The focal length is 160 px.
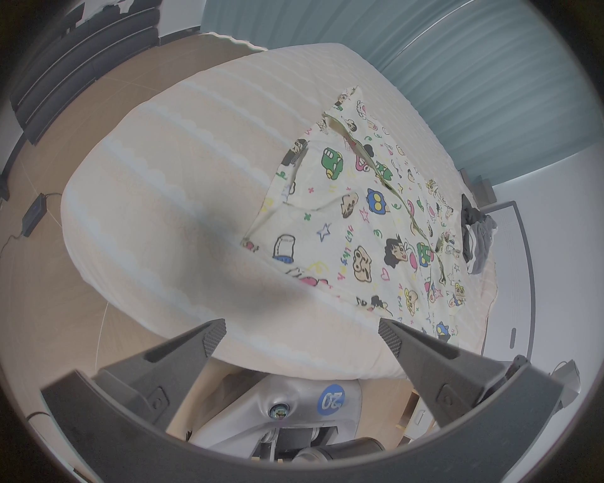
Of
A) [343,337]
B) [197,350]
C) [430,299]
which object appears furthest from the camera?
[430,299]

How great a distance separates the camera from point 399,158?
0.368 m

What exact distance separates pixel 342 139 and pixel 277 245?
0.229 m

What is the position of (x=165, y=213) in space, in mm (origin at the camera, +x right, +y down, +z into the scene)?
(-129, -26, 126)

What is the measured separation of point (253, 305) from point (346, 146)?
285 mm

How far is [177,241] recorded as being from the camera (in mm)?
128

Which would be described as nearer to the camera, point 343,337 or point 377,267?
point 343,337

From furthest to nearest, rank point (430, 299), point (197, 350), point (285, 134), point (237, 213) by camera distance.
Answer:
point (430, 299) > point (285, 134) > point (237, 213) > point (197, 350)

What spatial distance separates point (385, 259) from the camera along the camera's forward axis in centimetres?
23.4

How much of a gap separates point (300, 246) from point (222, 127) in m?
0.184

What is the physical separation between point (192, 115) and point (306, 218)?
8.13 inches

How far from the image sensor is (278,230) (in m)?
0.175

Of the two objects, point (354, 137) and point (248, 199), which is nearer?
point (248, 199)

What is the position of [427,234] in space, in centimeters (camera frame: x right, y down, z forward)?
(32.0, -1.7, 35.0)

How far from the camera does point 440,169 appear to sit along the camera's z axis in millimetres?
607

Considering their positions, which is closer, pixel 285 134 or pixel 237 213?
pixel 237 213

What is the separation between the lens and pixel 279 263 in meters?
0.168

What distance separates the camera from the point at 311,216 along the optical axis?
194mm

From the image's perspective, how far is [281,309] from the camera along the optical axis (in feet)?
0.525

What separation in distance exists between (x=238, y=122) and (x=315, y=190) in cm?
14.3

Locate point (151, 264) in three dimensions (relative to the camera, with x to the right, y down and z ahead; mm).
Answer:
(-137, 21, 115)

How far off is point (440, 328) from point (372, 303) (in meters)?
0.264

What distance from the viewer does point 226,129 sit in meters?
0.173
